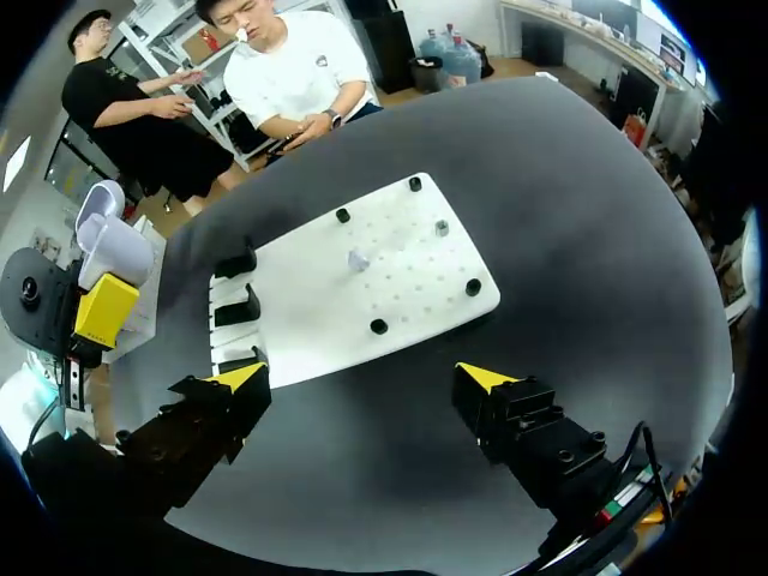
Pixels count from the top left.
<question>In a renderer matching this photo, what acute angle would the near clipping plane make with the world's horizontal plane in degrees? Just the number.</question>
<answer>25</answer>
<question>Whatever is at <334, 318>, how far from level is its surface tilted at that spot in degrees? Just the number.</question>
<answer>1</answer>
